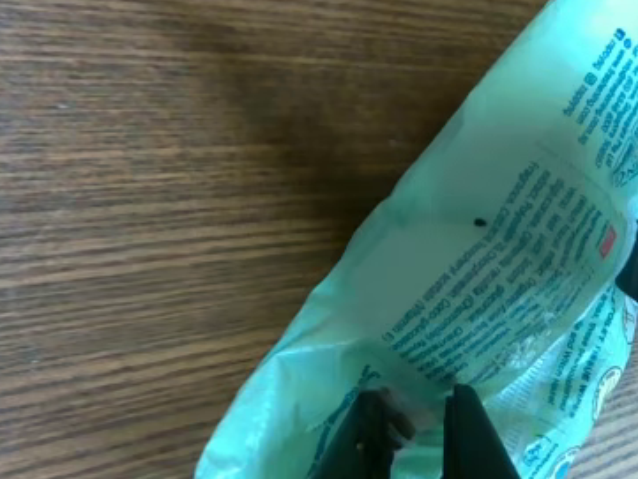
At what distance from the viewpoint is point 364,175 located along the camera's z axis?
10.8 cm

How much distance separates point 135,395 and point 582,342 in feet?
0.267

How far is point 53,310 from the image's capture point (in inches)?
3.74

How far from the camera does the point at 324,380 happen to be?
0.089m

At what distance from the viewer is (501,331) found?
3.66 inches

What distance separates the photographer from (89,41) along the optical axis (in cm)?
8.8

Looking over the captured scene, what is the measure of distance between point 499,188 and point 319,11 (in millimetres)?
43

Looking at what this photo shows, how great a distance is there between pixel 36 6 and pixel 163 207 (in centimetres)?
3.3

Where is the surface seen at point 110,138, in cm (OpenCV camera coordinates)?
(-3.1, -1.5, 9.2)

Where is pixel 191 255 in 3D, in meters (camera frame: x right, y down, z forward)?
(-0.021, 0.003, 0.100)

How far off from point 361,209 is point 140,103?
0.137 ft

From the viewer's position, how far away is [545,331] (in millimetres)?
97

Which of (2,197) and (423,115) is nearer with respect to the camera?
(2,197)

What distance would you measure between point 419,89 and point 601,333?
61 mm

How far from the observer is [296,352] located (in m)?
0.089

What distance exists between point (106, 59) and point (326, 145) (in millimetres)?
37

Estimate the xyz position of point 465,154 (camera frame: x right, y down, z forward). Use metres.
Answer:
(0.023, -0.014, 0.089)

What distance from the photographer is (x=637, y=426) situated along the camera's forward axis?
16.0 centimetres

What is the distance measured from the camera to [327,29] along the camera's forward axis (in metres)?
0.099
